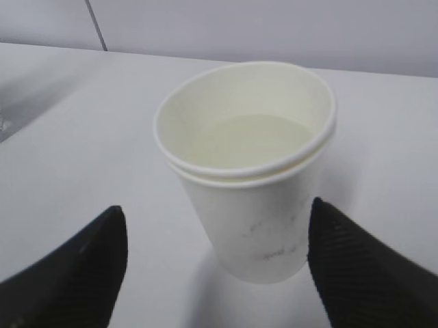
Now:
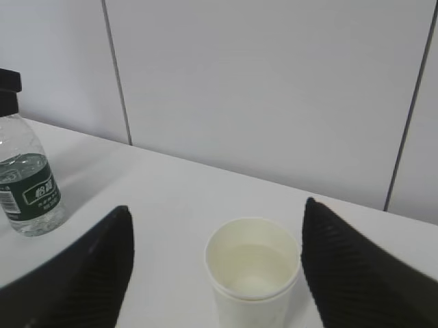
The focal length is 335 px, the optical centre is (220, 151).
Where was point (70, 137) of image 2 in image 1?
[32, 53]
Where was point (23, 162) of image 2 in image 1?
out of view
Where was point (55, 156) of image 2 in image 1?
[11, 74]
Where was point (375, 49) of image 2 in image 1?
out of view
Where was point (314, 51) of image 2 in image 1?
out of view
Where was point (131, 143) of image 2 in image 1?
[105, 49]
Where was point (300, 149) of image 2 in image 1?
[322, 7]
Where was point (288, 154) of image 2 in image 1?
[304, 18]
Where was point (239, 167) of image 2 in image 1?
[239, 55]
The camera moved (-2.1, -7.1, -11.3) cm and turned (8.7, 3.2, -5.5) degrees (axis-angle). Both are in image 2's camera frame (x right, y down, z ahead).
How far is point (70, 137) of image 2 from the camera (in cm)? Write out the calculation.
Match in image 1: (32, 53)
Lens distortion: small
Corrected for the turn = (32, 53) rotated by (-8.7, -3.2, 5.5) degrees = (22, 86)
Disparity in y = 86 − 137 = -51 px
Pixels from centre = 86 − 151 = -65 px
Depth = (focal length × move down − pixels from centre × move ahead) ÷ disparity = (335 × (-7.1) − (-65) × (-11.3)) ÷ (-51) = (-2378.5 − 734.5) ÷ (-51) = -3113 ÷ (-51) = 61.0 cm
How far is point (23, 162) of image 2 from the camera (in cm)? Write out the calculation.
Match in image 1: out of view, so can't triangulate
Depth ≈ 36.2 cm
